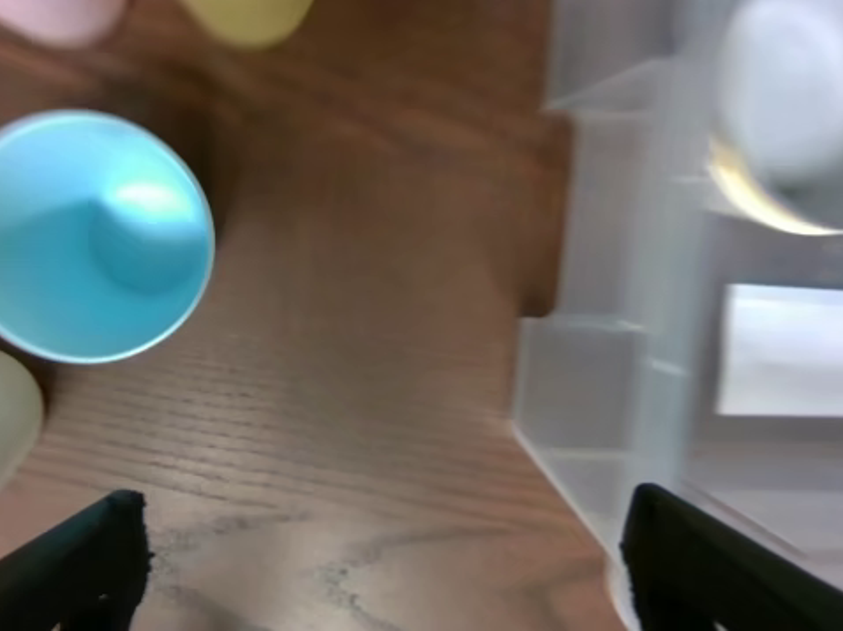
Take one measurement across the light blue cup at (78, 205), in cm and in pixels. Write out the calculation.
True size ≈ 7.4 cm
Endpoints: (78, 111), (78, 362)
Size in pixels = 362 - 111 = 251 px
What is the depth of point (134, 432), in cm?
26.2
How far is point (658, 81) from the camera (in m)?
0.28
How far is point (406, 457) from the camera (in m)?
0.28
